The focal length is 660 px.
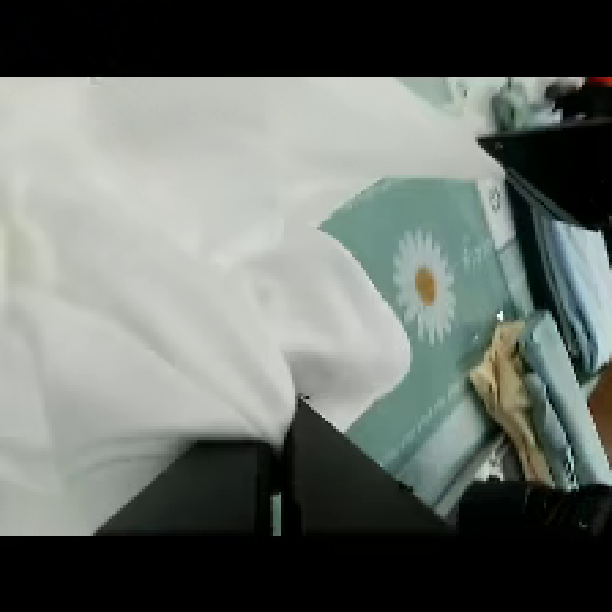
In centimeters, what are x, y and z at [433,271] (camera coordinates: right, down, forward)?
(16.5, -5.0, 73.2)

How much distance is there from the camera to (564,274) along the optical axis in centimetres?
88.1

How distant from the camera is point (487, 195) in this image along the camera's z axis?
0.849 m

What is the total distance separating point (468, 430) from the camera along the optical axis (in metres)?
0.733

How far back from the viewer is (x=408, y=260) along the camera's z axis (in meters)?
0.701

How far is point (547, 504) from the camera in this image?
1.998 feet

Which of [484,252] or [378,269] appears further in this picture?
[484,252]

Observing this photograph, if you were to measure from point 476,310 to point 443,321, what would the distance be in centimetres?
7.7

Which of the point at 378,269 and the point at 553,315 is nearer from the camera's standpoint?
the point at 378,269

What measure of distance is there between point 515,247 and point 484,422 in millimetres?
260

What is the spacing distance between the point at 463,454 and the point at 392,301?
19.4 cm

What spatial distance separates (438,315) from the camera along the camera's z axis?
2.383 feet

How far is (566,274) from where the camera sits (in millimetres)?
879

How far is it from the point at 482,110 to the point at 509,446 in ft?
1.411

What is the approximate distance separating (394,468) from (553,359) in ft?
0.899

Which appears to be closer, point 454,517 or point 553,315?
point 454,517

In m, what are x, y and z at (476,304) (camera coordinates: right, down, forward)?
(0.231, -0.014, 0.791)

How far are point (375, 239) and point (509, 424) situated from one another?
0.909 feet

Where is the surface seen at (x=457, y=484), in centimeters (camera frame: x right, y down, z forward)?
(18.0, 17.6, 68.5)

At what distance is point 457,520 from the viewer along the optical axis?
0.658m

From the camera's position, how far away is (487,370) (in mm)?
758
